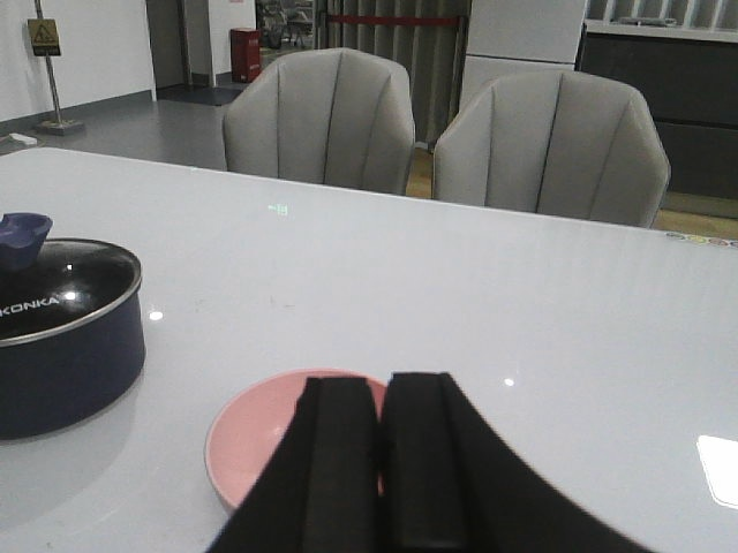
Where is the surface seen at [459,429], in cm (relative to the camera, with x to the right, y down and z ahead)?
(1.5, 2.7, 9.1)

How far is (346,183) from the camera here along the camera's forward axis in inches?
58.47

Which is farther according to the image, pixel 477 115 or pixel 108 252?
pixel 477 115

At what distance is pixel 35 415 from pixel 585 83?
1271mm

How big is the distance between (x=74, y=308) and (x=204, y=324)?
0.172 meters

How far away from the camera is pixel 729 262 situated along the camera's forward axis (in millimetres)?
771

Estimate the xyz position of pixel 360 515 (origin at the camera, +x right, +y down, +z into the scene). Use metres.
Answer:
(-0.001, 0.033, 0.074)

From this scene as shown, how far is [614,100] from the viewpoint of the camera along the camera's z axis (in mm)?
1257

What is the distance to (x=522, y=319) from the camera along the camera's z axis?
610 mm

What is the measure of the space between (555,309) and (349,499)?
0.597 meters

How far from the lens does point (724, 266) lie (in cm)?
75.9

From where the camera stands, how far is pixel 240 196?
912 mm

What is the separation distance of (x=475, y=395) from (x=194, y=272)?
36.1 cm

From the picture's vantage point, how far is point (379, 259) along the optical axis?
0.726 meters

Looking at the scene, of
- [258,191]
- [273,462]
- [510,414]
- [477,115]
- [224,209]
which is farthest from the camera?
[477,115]

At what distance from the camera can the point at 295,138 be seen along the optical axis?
1484mm

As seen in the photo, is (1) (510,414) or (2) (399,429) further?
(1) (510,414)

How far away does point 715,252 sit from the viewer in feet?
2.618

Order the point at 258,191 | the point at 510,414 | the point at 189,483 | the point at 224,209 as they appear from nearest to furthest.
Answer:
the point at 189,483
the point at 510,414
the point at 224,209
the point at 258,191

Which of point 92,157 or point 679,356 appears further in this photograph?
point 92,157

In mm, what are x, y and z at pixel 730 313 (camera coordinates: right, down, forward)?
(409, 57, 643)

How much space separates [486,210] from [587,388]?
45.5 cm

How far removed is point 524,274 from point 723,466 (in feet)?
1.045
